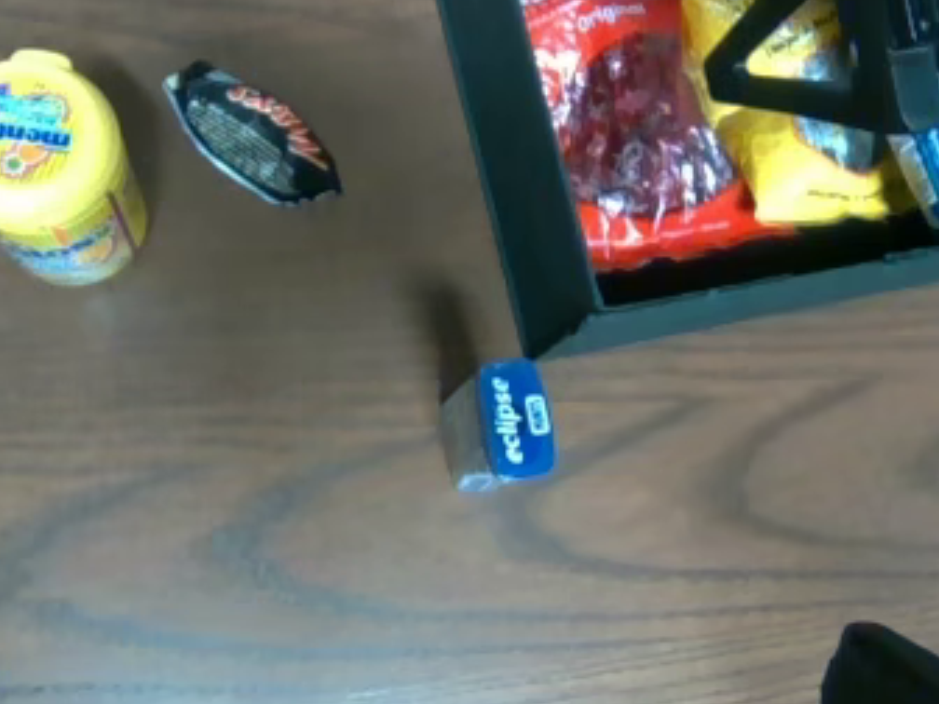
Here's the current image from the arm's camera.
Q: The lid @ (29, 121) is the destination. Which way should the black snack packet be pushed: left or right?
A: left
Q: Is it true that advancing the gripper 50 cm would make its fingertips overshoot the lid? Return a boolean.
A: True
